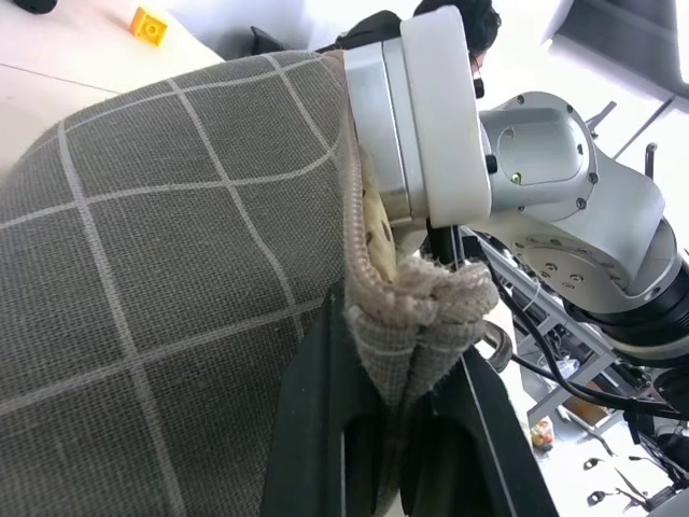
[request] Can you tell how far the pouch at (163, 270) is from the camera, in cm? No need to be exact. Number only.
[reply] 10
[request] Let me know the depth of the surface at (213, 270). I need it in cm. No need to be exact. Number only.
[reply] 10
[request] Let me know whether the surface at (272, 284) is farther from the camera than 5.4 centimeters. Write 1 for yes and 0 for no.
[reply] 1
[request] Compare the surface at (178, 436) with the surface at (81, 167): which one is closer to the camera?
[reply] surface at (178, 436)
